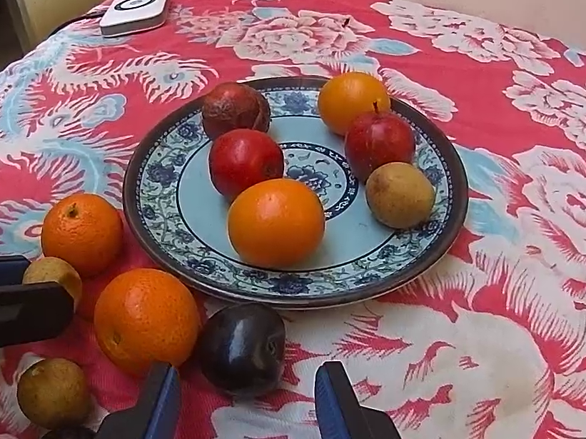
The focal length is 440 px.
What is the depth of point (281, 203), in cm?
14.7
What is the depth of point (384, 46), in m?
0.293
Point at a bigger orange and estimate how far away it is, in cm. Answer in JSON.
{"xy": [148, 321], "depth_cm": 12.4}
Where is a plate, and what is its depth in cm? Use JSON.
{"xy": [175, 211], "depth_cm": 18.6}
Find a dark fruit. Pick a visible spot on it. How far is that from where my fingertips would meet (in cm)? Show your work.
Where the fingertips would meet: pixel (253, 383), depth ≈ 12.9 cm
Dark fruit: pixel (243, 340), depth ≈ 12.6 cm
Ahead = object depth − fingertip depth = 12.6 − 12.9 = -0.3 cm
Right of the fingertips ≈ -0.3 cm
Down from the fingertips ≈ -1.4 cm
Distance = √(ahead² + right² + down²) = √((-0.3)² + (-0.3)² + (-1.4)²) = 1.5 cm
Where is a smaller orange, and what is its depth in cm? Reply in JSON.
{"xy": [80, 234], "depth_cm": 15.6}
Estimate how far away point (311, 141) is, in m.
0.211
